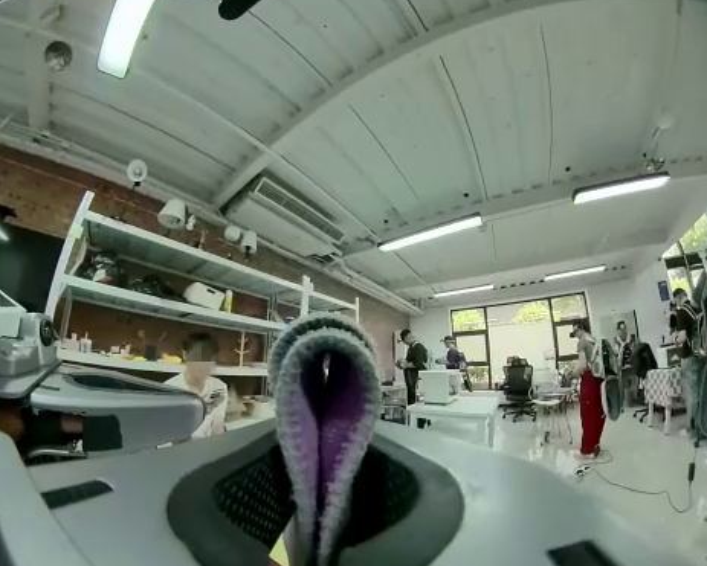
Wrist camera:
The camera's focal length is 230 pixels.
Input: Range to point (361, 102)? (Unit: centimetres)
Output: 160.9 centimetres
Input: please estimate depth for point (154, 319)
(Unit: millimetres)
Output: 1605 millimetres
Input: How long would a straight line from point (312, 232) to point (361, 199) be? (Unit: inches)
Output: 28.7 inches
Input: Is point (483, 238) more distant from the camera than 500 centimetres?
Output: no
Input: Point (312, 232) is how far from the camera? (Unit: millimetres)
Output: 2810 millimetres
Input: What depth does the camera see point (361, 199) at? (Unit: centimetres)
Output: 275.8 centimetres
